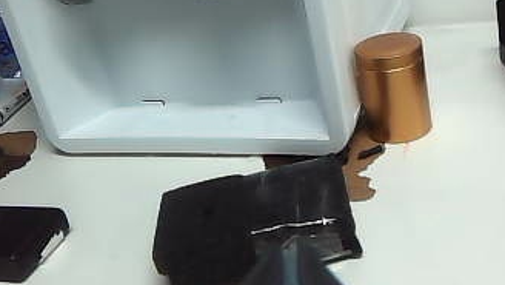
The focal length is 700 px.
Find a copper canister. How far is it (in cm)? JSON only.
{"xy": [388, 59], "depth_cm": 44.8}
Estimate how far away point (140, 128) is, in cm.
52.8
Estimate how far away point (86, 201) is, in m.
0.481
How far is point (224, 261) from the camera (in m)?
0.362
